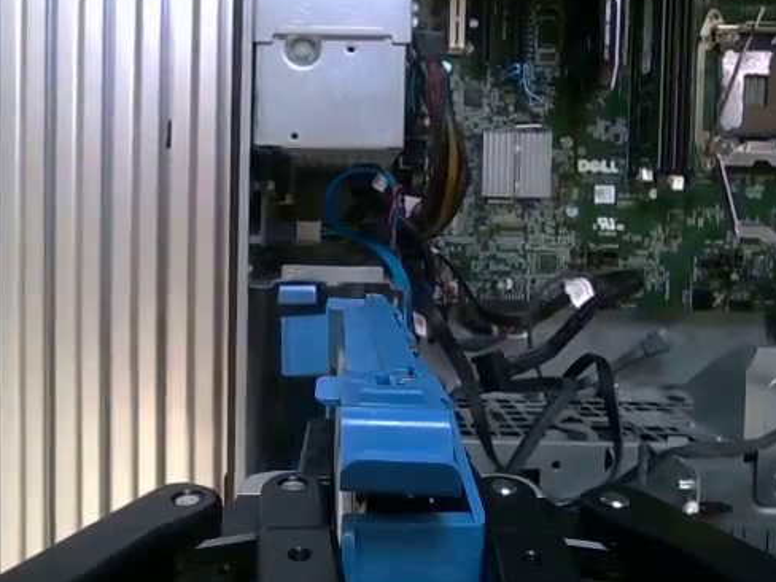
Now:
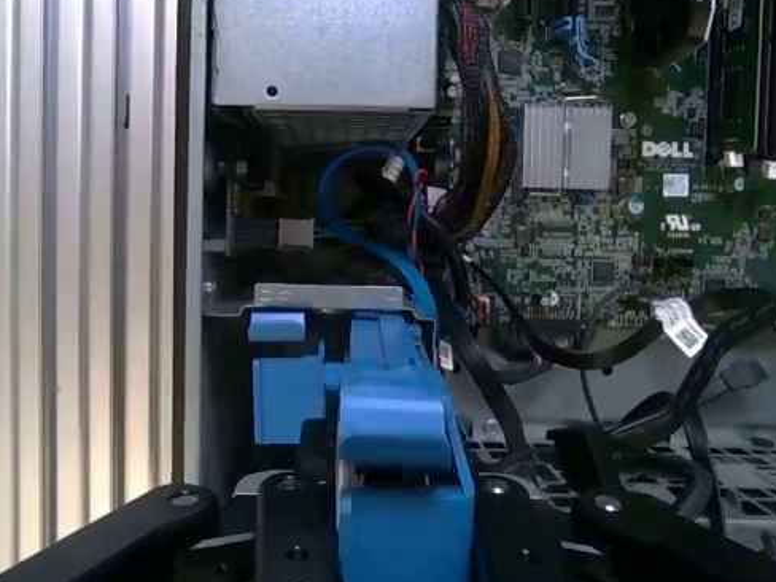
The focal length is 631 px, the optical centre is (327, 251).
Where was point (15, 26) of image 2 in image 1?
[79, 66]
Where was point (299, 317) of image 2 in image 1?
[312, 288]
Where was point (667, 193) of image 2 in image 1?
[597, 200]
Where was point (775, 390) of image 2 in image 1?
[683, 354]
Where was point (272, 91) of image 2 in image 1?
[294, 136]
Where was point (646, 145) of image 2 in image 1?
[581, 162]
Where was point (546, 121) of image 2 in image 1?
[501, 144]
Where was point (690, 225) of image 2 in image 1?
[616, 225]
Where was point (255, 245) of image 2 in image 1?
[280, 239]
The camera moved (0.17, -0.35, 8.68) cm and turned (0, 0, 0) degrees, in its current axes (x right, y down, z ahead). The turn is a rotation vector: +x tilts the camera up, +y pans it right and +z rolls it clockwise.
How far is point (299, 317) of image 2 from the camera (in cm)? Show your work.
Match in image 1: (312, 288)
Lens distortion: small
Corrected for the turn = (312, 288) rotated by (0, 0, 0) degrees = (312, 288)
Parallax in y = 288 - 317 = -29 px
Pixels from centre = 288 - 251 = 37 px
Depth = (focal length * move down - pixels from centre * move ahead) / parallax = (631 * (-0.35) - 37 * 8.68) / (-29) = (-220.85 - 321.16) / (-29) = -542.01 / (-29) = 18.7 cm
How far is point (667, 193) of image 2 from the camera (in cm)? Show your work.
Match in image 1: (597, 200)
Lens distortion: small
Corrected for the turn = (597, 200) rotated by (0, 0, 0) degrees = (597, 200)
Parallax in x = 597 - 667 = -70 px
Pixels from centre = 597 - 327 = 270 px
Depth = (focal length * move right - pixels from centre * move ahead) / parallax = (631 * 0.17 - 270 * 8.68) / (-70) = (107.27 - 2343.6) / (-70) = -2236.33 / (-70) = 31.9 cm
